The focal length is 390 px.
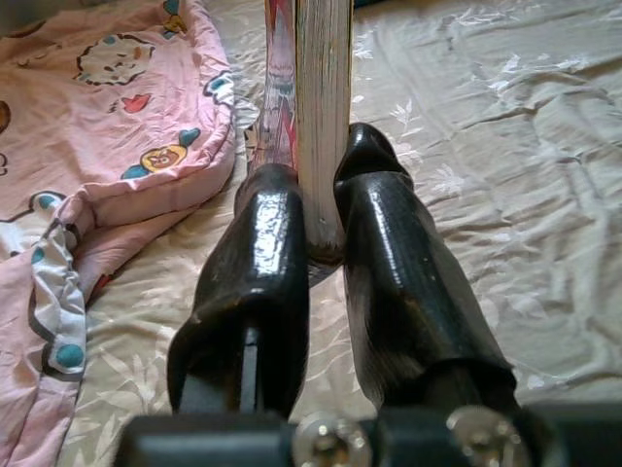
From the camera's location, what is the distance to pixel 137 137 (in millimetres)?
693

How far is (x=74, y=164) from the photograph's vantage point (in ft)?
2.164

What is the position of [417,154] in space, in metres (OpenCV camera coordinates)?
(0.174, -0.120, 0.606)

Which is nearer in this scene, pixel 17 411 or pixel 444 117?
pixel 17 411

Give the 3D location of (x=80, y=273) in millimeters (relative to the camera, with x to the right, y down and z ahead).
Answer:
(-291, 55, 499)

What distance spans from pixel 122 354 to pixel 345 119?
0.465 m

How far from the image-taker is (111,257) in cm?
51.8

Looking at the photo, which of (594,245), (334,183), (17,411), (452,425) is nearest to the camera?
(452,425)

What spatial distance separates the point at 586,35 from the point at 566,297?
0.603 m

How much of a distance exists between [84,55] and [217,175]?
23.65 inches

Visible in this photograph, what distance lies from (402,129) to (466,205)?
18.8cm

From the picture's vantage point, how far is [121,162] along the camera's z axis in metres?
0.653

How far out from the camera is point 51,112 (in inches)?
30.59

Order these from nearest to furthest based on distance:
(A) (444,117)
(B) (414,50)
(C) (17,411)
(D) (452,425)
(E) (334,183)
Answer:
(D) (452,425), (E) (334,183), (C) (17,411), (A) (444,117), (B) (414,50)

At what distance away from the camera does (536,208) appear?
50.6 centimetres

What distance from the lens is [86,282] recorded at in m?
0.497

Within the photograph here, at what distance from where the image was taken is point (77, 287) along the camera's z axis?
483 millimetres

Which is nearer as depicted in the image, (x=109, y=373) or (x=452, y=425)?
(x=452, y=425)

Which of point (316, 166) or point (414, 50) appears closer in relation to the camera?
point (316, 166)

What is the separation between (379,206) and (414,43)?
2.837 ft

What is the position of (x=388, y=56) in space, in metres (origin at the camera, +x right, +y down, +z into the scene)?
(0.168, -0.357, 0.790)

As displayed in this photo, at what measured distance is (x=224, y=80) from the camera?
738 mm

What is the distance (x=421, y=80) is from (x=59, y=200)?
2.161ft
